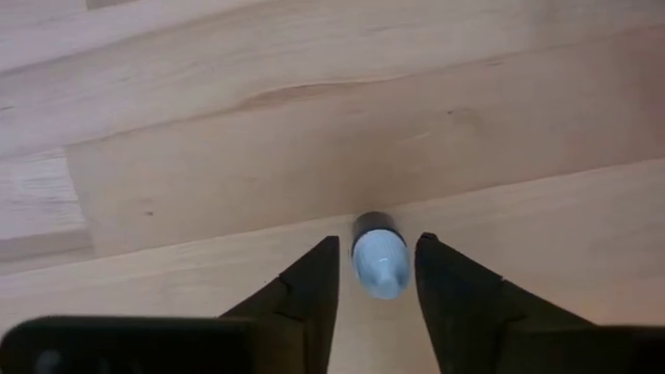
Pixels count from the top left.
The z-distance from the camera to the pale blue cap at (x=379, y=259) is 0.095 m.
The scene depth at the surface at (x=165, y=161) is 0.131 m.
The photo places the surface at (x=425, y=349) at a depth of 0.075 m.
The surface at (x=572, y=202) sits 0.131 m from the camera.
A string stretched from the surface at (x=242, y=114) to the pale blue cap at (x=379, y=259) would measure 0.075 m.
